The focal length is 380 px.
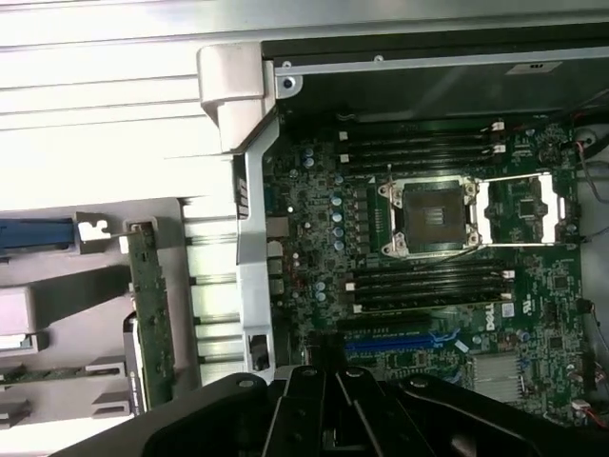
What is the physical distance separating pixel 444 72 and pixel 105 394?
404 mm

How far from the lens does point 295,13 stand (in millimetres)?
362

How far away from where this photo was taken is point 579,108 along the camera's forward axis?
1.135 ft

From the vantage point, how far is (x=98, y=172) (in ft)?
1.20

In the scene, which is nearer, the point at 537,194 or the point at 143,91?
the point at 537,194

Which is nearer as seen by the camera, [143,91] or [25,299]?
[25,299]

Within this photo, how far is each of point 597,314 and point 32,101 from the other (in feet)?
1.98

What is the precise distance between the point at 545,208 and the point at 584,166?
0.244 ft

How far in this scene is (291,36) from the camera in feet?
1.19

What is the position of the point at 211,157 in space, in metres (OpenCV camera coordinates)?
(-0.090, -0.074, 0.367)

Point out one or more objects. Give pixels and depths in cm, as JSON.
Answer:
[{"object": "processor socket", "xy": [428, 213], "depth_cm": 35.4}, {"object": "gpu", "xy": [152, 323], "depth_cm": 30.9}]

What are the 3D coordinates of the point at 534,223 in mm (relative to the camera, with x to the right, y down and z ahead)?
(222, -10, 358)

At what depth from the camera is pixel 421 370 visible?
14.17 inches

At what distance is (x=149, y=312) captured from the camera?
30.7 cm

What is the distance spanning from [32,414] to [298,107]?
1.283 ft

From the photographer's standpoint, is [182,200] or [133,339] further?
[182,200]

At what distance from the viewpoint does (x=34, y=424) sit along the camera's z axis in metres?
0.37

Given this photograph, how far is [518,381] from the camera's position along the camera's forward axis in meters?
0.36
